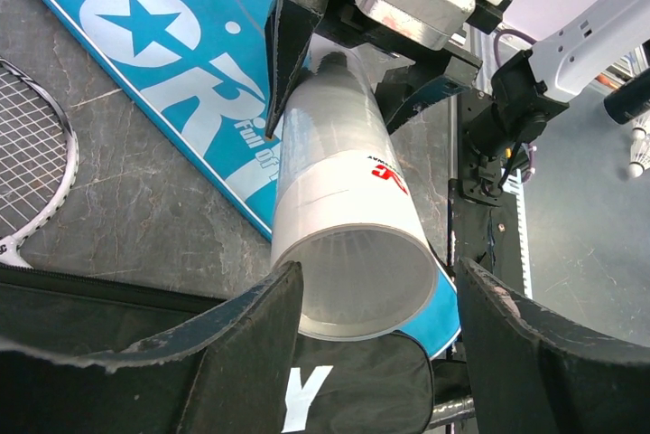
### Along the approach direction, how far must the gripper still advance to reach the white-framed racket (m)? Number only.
0.176

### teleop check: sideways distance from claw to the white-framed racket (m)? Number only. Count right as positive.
-0.284

